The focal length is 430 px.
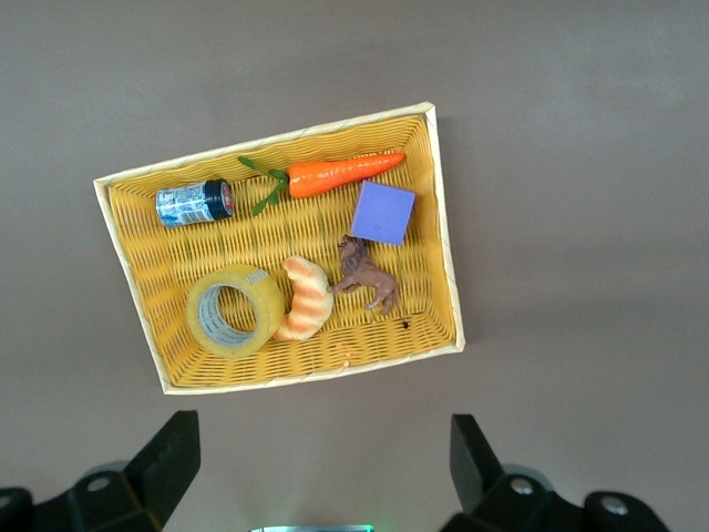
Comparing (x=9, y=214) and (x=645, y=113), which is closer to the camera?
(x=645, y=113)

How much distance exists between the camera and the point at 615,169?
20.79 inches

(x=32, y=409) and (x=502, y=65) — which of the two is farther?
(x=32, y=409)

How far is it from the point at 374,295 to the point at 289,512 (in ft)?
1.212

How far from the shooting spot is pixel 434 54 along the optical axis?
505 mm

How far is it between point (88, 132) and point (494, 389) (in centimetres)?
63.2

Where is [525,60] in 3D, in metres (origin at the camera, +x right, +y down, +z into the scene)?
(0.200, -0.246, 0.504)

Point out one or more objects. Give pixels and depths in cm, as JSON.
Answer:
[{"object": "croissant", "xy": [307, 297], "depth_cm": 53.9}]

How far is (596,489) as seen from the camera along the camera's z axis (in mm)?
622

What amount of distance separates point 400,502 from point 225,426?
0.285 metres

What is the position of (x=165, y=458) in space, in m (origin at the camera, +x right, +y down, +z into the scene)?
(-0.055, 0.055, 0.123)

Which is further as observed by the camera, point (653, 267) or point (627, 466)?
point (627, 466)

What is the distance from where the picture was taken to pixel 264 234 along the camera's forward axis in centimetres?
55.6

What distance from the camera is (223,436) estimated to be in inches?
24.55

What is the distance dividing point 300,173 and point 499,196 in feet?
0.814

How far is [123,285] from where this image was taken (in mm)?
577

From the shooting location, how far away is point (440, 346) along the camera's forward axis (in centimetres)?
51.3

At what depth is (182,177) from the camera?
50.2cm
